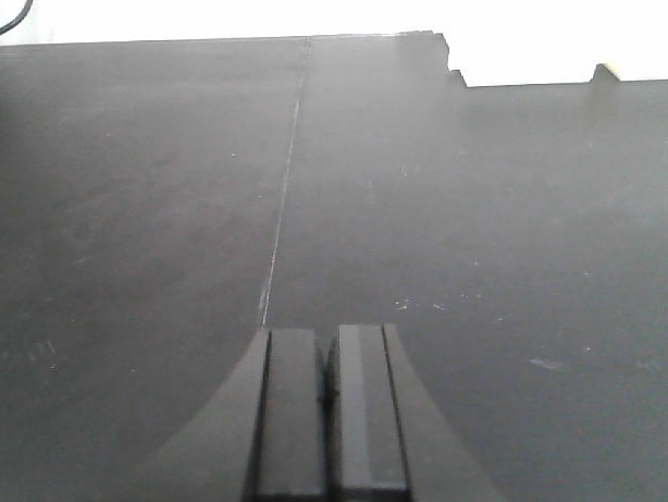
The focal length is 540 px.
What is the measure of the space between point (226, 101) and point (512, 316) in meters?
0.386

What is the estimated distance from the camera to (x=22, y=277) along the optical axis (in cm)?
35.1

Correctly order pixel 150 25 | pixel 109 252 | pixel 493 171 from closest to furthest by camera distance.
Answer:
pixel 109 252
pixel 493 171
pixel 150 25

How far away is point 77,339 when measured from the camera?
1.009 feet

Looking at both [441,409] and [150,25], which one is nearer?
[441,409]

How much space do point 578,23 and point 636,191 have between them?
199 millimetres

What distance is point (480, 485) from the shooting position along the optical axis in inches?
2.89

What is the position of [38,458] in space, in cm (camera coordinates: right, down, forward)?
(-13.6, 9.5, 25.0)

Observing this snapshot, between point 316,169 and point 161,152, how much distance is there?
5.71 inches

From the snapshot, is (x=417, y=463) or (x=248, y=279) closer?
(x=417, y=463)

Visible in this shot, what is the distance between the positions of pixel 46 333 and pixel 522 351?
0.267 m

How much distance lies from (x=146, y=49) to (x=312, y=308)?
54.8cm

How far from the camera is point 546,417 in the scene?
10.18 inches

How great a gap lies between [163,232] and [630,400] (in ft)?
0.992

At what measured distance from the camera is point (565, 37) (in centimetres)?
51.2

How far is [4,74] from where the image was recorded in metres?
0.654

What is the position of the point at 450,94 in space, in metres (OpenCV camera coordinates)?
(0.121, -0.163, 0.553)

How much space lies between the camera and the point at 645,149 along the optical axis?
447 millimetres

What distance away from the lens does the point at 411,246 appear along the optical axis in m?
0.362

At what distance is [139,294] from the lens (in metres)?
0.335

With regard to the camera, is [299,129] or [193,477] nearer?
[193,477]

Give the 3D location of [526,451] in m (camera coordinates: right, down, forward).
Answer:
(0.085, 0.089, 0.246)

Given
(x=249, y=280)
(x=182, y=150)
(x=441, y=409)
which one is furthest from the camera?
(x=182, y=150)
